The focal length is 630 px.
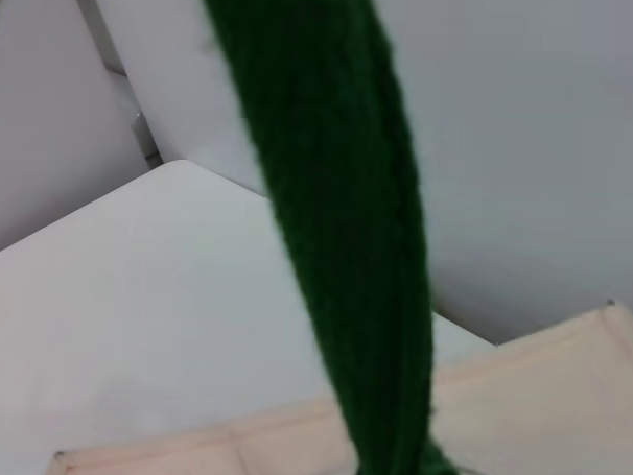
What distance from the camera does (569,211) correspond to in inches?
13.30

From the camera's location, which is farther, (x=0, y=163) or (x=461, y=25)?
(x=0, y=163)

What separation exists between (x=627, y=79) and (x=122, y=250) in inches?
17.75

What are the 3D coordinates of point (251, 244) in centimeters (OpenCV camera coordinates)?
(-5.6, 0.6, 54.5)

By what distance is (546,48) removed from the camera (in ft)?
0.99

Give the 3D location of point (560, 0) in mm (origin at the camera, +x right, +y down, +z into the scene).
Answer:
(109, -106, 285)

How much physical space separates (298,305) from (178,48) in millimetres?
279

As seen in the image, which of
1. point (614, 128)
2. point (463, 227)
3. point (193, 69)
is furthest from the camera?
point (193, 69)

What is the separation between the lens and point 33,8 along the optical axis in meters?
0.64

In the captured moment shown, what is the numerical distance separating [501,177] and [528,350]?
0.337 feet

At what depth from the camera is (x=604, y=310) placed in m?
0.36

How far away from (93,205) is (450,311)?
0.41m

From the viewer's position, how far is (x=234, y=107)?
56.2cm

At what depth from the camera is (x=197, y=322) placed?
478 mm

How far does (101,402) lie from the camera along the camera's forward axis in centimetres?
43.6

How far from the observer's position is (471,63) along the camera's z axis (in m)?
0.34

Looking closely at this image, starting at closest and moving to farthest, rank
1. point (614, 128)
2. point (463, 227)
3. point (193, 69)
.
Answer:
point (614, 128)
point (463, 227)
point (193, 69)

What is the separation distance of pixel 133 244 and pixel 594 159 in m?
0.42

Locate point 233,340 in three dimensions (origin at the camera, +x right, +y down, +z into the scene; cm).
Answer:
(-5.9, 7.4, 45.3)

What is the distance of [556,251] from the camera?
35.9 centimetres

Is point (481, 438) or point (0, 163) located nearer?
point (481, 438)

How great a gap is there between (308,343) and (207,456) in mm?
101

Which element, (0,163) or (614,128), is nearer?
(614,128)
